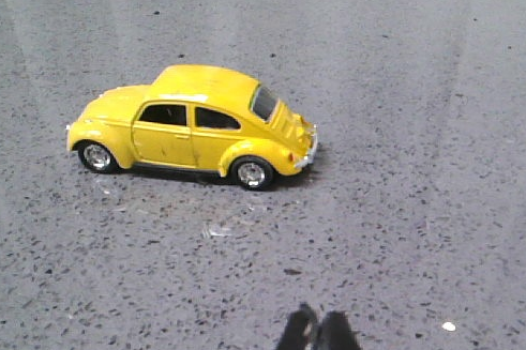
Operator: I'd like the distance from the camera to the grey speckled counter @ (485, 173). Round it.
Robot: approximately 25 centimeters
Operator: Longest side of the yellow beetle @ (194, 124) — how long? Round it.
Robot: approximately 11 centimeters
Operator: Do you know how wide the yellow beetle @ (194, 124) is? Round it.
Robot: approximately 5 centimeters
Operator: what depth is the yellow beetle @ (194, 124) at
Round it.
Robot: approximately 22 centimeters
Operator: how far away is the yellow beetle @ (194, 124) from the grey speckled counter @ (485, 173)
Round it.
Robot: approximately 14 centimeters
